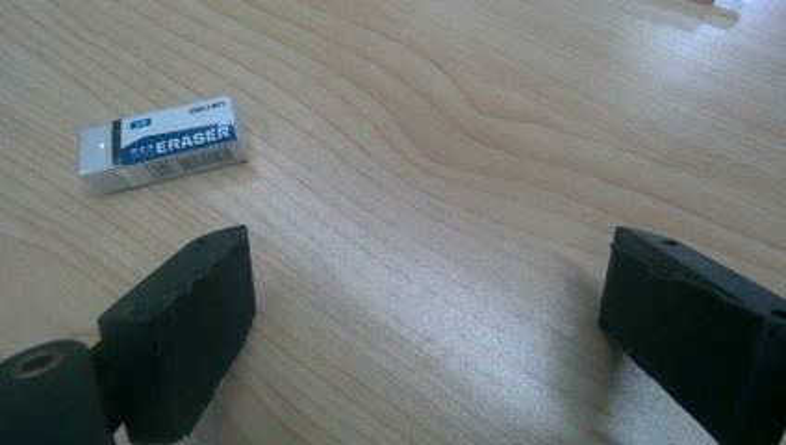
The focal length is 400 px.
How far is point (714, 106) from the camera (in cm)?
13.2
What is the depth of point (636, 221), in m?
0.11
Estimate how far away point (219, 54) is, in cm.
14.4
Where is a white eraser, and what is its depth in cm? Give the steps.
Pixel: (160, 145)
Endpoints: (79, 163), (240, 128)
Size in pixels = √((240 − 79)² + (163 − 128)²) = 165 px
Actual size ≈ 4.4 cm
Distance from the camera = focal length × actual size / size in pixels = 400 × 4.4 / 165 = 10.7 cm
